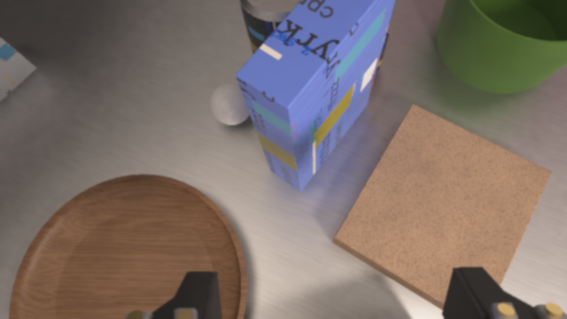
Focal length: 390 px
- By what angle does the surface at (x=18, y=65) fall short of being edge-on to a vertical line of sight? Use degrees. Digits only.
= 0
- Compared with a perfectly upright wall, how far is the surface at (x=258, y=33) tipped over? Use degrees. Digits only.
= 0
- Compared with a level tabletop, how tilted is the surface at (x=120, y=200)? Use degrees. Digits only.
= 21
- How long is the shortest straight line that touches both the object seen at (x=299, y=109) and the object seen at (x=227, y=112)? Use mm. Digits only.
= 47
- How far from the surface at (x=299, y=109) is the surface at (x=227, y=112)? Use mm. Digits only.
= 156
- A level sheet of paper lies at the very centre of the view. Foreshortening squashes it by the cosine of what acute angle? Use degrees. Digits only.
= 20
